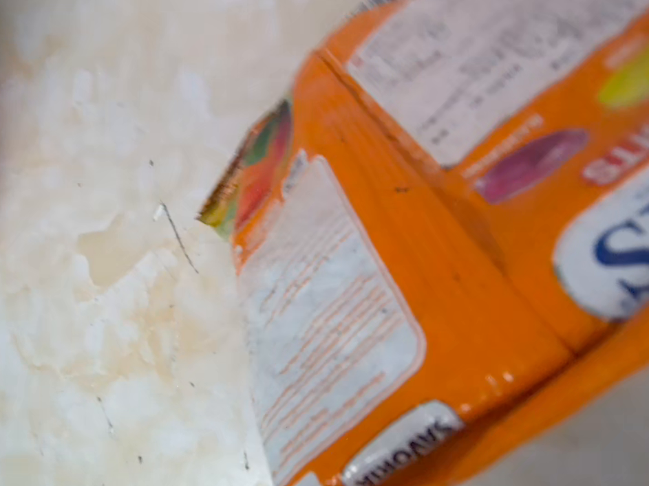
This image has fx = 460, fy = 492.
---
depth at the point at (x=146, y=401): 7.4 inches
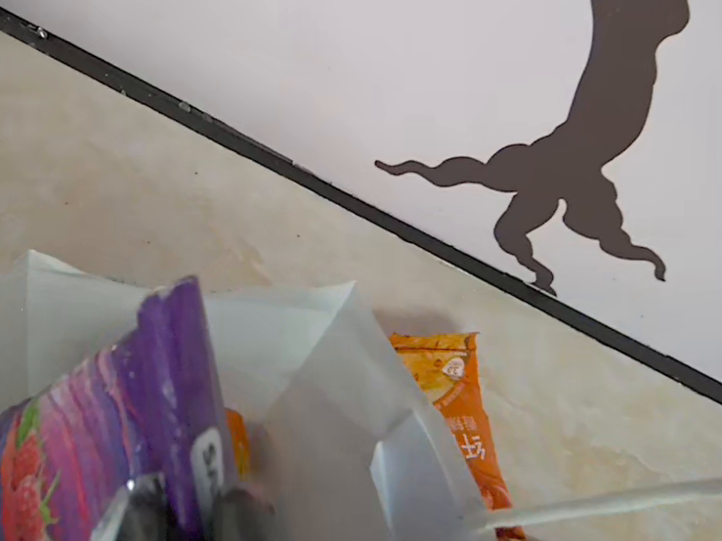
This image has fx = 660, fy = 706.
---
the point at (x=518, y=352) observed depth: 24.1 inches
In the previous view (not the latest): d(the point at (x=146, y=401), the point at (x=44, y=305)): 2.9 inches
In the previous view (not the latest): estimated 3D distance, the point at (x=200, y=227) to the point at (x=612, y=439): 6.2 inches
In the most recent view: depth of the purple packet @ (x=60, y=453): 4.7 inches
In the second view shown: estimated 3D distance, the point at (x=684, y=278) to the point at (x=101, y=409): 24.6 inches
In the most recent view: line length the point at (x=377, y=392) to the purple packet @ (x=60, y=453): 5.6 inches
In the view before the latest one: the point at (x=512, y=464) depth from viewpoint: 5.6 inches
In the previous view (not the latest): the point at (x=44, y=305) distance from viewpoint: 8.4 inches
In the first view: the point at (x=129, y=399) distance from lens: 7.5 inches
